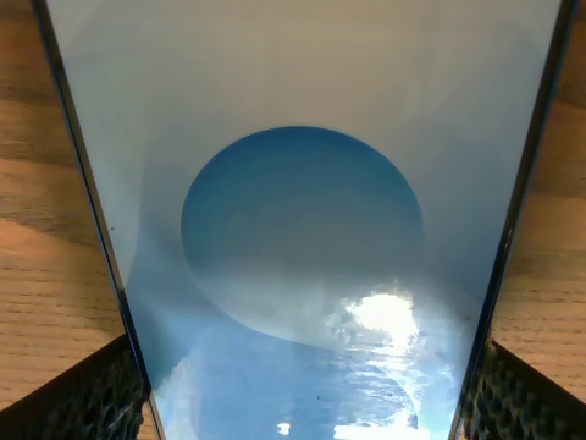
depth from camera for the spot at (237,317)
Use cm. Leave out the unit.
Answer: 8
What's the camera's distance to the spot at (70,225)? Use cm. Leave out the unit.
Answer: 8
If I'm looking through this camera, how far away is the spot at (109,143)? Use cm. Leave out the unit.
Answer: 7
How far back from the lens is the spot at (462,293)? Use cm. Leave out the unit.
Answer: 8
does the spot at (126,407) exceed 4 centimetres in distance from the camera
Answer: Yes
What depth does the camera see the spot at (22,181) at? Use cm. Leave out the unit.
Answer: 8
